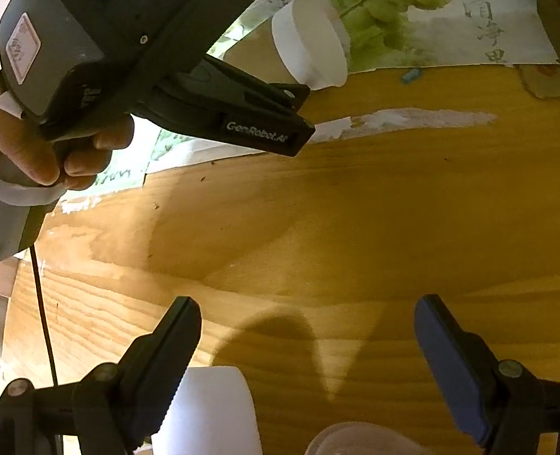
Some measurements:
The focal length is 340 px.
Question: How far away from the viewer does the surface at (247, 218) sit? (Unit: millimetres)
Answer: 237 millimetres.

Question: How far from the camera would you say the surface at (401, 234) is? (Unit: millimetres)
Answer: 177 millimetres.

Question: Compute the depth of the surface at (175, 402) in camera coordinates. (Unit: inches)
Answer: 5.9 inches.

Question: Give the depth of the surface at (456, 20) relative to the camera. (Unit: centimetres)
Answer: 19.0 centimetres.

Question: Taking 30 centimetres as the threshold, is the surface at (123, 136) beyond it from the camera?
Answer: No.

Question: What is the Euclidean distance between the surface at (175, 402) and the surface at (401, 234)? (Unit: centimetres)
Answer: 14.8 centimetres.

